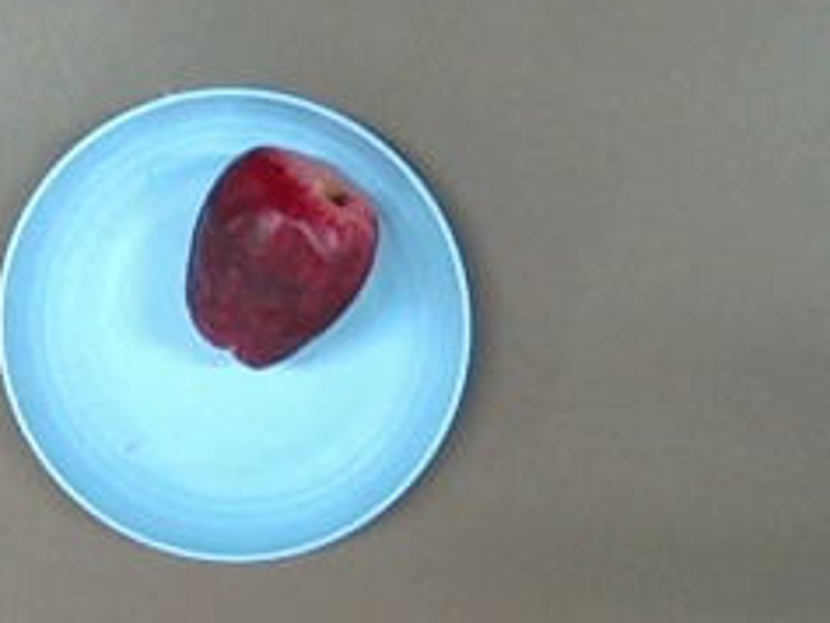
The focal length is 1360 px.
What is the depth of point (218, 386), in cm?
59.0
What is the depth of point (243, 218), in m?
0.514
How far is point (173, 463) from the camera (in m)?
0.597
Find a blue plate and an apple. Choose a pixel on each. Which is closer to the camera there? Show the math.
Blue plate: at (208, 456), depth ≈ 59.5 cm
Apple: at (285, 246), depth ≈ 51.0 cm
Depths: 51.0 < 59.5
Closer to the camera: apple
